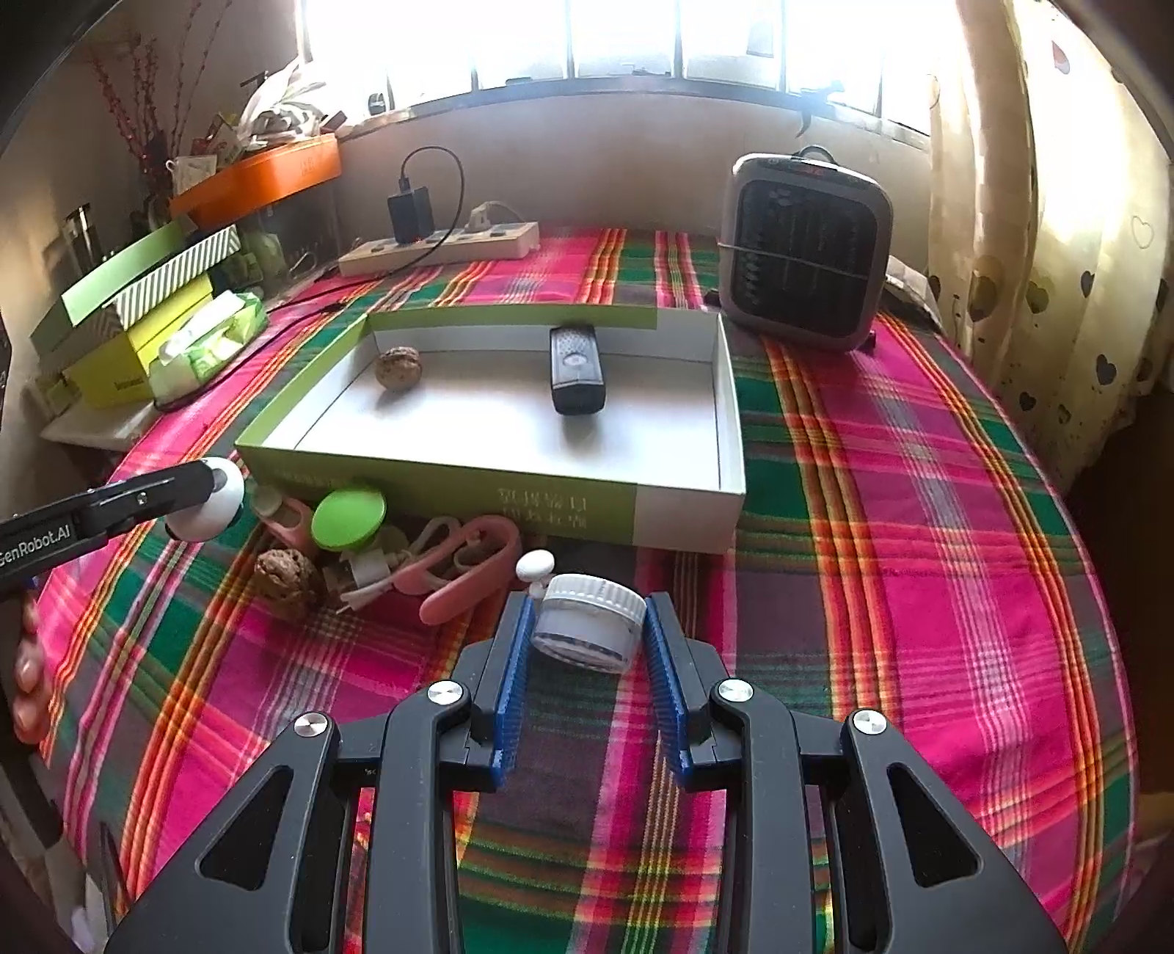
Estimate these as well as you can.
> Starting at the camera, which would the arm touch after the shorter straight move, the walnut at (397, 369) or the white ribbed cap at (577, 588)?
the white ribbed cap
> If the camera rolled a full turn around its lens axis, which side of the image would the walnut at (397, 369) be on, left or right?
left
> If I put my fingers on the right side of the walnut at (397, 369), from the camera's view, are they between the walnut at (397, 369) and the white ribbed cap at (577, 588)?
yes
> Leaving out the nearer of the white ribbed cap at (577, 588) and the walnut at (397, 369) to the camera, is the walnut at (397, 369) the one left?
yes
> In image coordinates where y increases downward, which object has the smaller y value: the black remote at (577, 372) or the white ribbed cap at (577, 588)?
the black remote
